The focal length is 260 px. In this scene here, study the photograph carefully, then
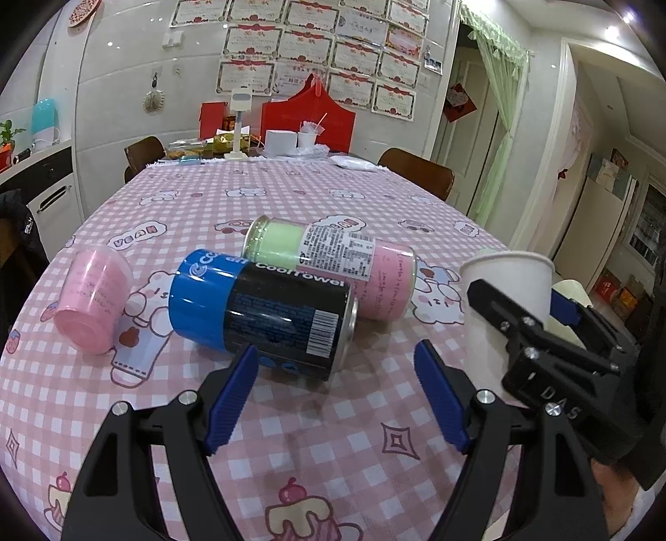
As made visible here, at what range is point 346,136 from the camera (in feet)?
3.453

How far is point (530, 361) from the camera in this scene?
72 mm

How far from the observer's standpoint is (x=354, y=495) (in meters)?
0.103

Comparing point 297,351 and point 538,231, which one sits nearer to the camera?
point 297,351

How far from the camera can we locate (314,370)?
5.36 inches

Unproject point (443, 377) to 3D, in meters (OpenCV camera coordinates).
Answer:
(0.038, 0.035, 0.081)

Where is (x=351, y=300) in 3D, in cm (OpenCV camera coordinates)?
(0.9, 1.2, 14.3)

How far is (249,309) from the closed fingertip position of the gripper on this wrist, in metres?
0.049

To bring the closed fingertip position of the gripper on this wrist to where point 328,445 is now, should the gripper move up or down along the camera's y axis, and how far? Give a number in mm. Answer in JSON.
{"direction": "down", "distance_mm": 63}

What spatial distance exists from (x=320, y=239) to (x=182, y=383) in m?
0.144

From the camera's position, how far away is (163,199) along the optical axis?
37.2cm

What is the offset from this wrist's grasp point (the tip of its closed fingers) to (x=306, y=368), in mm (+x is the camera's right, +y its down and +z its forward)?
(-16, 16, 5)

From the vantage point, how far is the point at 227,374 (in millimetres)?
81

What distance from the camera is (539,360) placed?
7.0cm

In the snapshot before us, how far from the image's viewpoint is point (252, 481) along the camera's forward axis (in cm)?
10.1

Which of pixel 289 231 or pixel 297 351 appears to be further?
pixel 289 231

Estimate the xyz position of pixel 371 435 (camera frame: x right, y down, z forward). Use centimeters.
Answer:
(2.3, 9.8, 13.7)

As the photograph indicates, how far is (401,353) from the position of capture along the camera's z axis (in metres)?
0.198

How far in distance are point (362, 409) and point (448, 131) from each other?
2.514 meters

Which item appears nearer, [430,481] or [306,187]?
[430,481]

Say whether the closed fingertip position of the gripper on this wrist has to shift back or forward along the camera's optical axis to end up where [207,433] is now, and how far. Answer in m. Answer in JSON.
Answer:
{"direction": "back", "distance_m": 0.075}

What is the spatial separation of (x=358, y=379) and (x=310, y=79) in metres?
1.245

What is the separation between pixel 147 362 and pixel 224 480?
101mm

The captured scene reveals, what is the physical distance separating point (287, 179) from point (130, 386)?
52.7cm

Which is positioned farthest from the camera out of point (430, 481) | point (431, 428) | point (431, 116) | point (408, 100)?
point (431, 116)

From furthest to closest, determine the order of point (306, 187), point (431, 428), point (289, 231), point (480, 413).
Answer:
point (306, 187) → point (289, 231) → point (431, 428) → point (480, 413)

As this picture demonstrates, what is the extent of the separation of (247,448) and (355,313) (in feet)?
0.337
